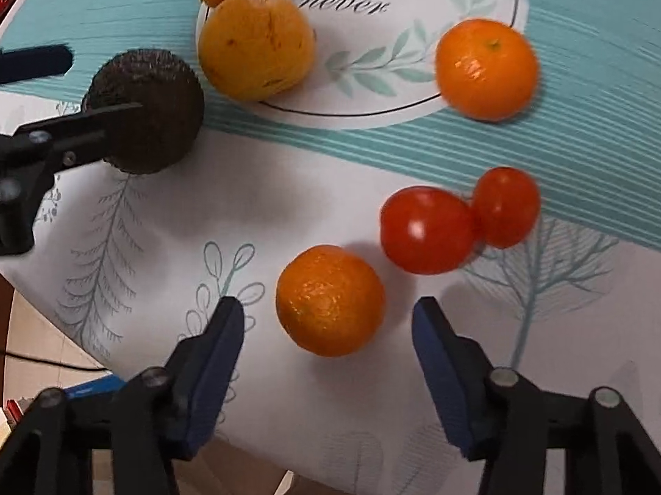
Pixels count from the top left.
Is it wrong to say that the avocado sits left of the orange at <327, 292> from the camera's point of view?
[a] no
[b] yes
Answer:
a
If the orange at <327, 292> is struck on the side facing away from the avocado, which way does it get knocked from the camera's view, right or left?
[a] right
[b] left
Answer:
b
